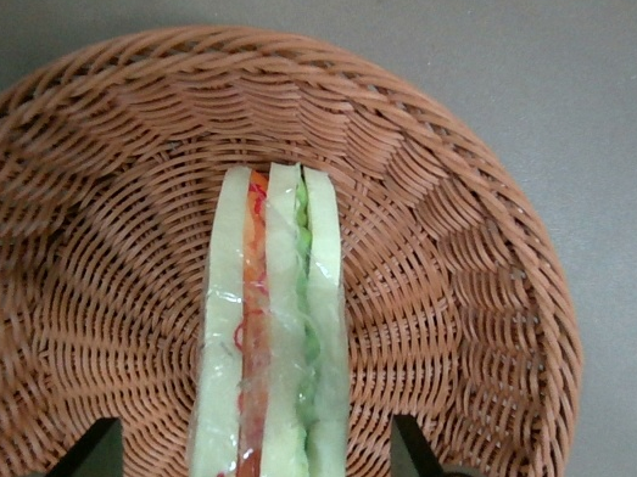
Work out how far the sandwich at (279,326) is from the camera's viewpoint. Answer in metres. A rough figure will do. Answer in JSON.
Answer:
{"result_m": 0.15}
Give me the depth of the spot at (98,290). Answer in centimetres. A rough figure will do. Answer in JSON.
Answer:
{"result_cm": 23}
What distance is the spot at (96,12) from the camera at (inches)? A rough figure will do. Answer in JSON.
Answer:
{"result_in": 9}
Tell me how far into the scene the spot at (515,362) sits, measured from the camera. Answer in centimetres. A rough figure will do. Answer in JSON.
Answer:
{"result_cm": 20}
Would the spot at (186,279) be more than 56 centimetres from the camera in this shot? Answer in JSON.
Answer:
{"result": false}
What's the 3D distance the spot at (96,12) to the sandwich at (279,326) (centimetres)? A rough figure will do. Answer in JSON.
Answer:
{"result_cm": 18}
